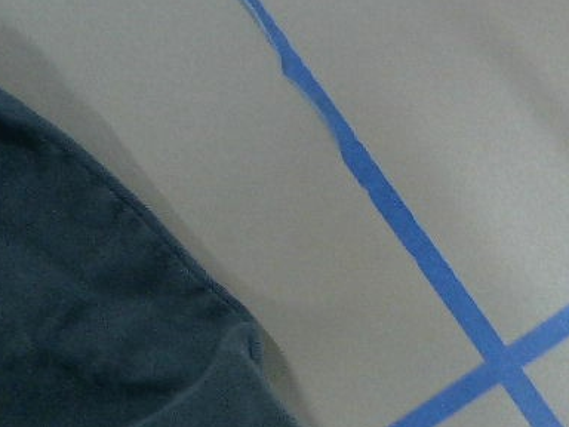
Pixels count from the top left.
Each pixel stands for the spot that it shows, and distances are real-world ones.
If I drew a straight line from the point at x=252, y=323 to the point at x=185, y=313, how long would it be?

Roughly 2.7 centimetres.

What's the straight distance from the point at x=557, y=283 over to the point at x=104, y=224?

Roughly 17.9 centimetres.

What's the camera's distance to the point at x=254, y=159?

Roughly 27.5 centimetres.

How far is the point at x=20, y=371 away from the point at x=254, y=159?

Roughly 12.5 centimetres.

